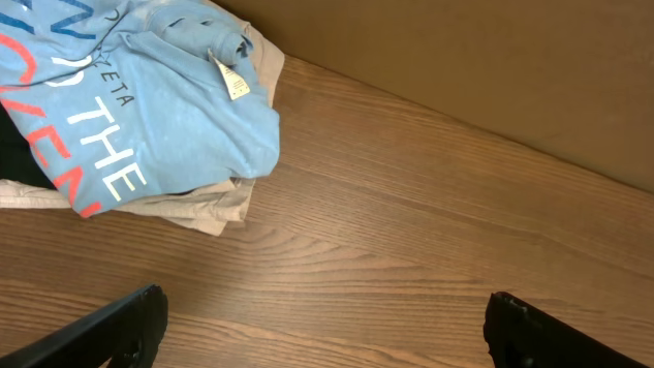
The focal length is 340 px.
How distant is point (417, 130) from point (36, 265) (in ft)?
1.737

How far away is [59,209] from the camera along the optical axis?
37.7 cm

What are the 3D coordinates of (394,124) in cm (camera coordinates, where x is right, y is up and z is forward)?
(10.7, 9.5, 53.7)

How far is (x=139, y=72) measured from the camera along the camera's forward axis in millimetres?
322

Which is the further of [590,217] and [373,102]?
[590,217]

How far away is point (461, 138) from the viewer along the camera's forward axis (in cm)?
57.3

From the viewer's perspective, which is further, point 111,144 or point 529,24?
point 529,24

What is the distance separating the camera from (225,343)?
0.400 m

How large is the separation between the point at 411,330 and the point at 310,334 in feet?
0.488

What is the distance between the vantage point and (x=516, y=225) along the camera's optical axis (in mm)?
570

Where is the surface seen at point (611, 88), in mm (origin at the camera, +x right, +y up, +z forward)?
(361, 121, 420)

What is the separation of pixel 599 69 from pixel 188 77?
464 millimetres

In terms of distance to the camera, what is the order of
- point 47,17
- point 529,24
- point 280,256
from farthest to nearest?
point 280,256, point 529,24, point 47,17

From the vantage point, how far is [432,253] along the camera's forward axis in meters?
0.510

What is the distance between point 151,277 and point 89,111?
19.9cm

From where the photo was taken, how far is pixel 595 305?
58.8cm

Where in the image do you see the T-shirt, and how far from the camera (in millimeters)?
(151, 111), 318 millimeters

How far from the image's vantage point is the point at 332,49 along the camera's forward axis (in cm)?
46.5
